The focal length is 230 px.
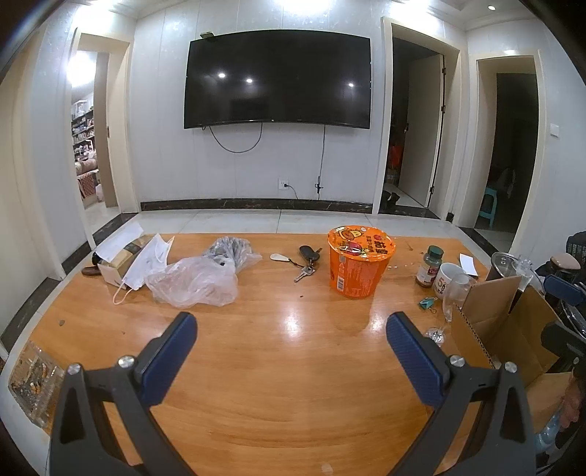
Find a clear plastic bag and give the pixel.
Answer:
[198, 282]

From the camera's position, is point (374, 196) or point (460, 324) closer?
point (460, 324)

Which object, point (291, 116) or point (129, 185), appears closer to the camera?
point (291, 116)

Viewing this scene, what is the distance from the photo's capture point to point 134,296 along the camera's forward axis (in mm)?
408

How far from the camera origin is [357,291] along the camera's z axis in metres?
0.429

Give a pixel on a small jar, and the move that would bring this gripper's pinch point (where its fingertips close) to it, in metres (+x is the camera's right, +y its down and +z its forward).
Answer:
(429, 266), offset (0.313, 0.008, 0.309)

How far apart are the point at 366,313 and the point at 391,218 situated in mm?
1889

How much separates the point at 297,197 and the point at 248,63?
4.346 feet

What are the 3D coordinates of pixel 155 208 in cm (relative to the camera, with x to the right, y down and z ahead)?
(-149.9, -42.6, 210.1)

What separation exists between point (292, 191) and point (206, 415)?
1953 mm

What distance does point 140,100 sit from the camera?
1.478 metres

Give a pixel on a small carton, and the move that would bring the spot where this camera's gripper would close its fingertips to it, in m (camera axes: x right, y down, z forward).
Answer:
(123,256), offset (-0.401, -0.013, 0.292)

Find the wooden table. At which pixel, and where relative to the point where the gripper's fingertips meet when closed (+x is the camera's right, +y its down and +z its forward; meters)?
(278, 366), offset (-0.020, 0.146, 0.177)

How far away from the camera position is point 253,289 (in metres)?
0.459

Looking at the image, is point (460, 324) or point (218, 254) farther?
point (218, 254)

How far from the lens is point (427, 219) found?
2.104m

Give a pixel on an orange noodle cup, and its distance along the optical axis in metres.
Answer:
(360,259), 0.382 metres

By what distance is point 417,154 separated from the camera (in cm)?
244.5

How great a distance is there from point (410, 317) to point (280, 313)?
25.8cm

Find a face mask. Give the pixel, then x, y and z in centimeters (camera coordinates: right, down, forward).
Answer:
[147, 264], at (-35.6, 4.0, 46.7)

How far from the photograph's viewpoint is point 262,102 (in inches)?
60.19

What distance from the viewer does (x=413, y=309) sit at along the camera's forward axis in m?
0.408

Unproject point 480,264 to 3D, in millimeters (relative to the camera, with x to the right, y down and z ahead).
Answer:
(625, 55, 547)
